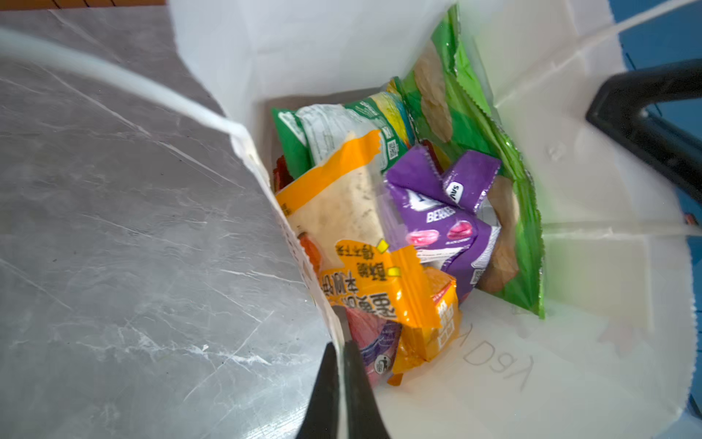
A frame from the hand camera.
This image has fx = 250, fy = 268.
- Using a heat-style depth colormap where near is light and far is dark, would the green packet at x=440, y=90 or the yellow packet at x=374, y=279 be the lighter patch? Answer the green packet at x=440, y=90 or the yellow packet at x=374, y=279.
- The yellow packet
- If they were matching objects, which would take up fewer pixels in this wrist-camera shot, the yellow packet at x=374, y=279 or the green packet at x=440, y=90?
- The green packet
